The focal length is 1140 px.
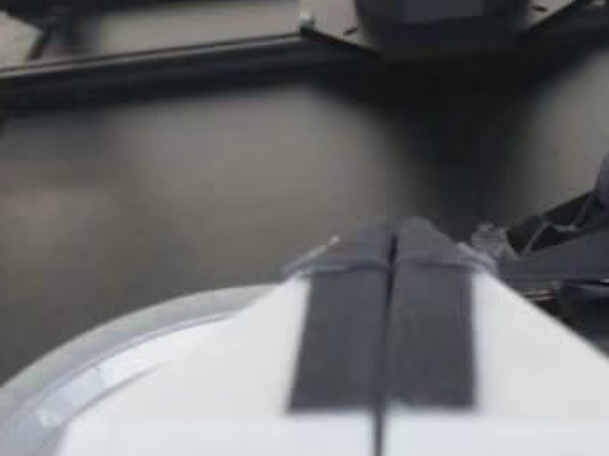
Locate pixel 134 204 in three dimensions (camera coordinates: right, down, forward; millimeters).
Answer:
(-98, -13, 666)

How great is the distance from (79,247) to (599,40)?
364 millimetres

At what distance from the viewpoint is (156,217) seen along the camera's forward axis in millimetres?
650

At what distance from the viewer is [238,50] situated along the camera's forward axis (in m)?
0.785

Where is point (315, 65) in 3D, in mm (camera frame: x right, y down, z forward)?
(8, -111, 781)

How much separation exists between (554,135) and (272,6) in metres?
0.303

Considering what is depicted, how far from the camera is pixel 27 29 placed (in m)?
0.943

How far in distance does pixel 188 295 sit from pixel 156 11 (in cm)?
39.0

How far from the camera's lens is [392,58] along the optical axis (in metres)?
0.731

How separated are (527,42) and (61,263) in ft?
1.088

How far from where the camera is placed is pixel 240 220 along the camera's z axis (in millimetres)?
632

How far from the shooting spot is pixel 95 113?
0.775 meters

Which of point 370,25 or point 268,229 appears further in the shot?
point 370,25

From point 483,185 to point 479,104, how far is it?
94 mm

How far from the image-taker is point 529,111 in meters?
0.682

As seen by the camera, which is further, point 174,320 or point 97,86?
point 97,86

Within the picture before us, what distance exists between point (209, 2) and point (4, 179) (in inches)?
10.34

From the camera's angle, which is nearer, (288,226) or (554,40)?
(288,226)

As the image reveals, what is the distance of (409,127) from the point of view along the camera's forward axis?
2.259ft

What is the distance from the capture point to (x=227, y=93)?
769 millimetres

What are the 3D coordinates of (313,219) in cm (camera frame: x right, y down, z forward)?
(0.5, -0.5, 62.1)
